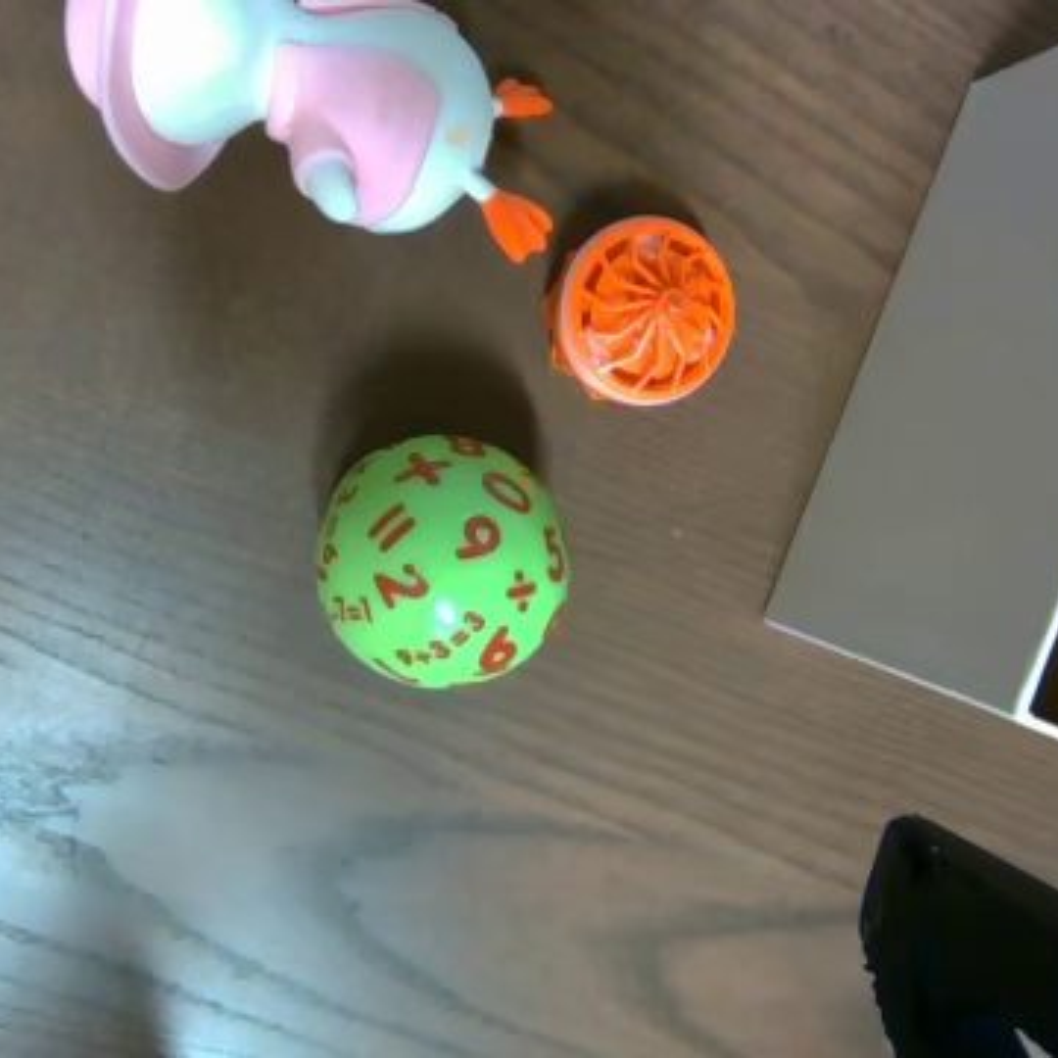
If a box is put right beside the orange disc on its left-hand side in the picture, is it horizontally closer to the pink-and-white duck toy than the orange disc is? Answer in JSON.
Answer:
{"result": "yes"}
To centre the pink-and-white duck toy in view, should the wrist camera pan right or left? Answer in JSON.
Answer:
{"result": "left"}
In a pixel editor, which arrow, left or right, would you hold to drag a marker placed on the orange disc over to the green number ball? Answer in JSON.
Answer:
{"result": "left"}
